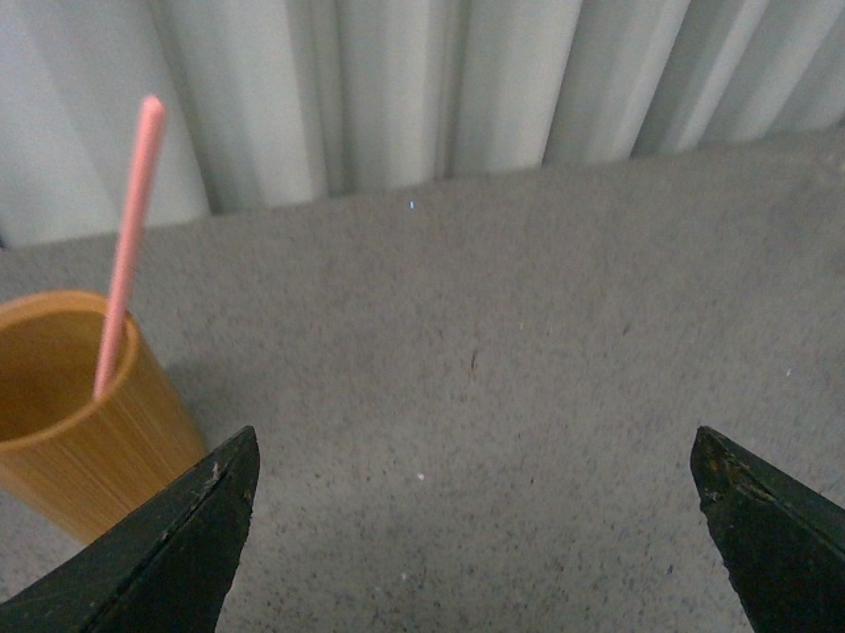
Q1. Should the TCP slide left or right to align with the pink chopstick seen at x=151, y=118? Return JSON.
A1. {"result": "left"}

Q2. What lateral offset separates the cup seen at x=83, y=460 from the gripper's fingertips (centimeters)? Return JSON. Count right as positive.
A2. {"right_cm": -14.6}

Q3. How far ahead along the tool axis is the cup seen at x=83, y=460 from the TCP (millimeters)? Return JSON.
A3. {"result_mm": 79}

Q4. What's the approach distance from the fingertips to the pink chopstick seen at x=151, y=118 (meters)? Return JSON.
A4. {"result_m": 0.131}

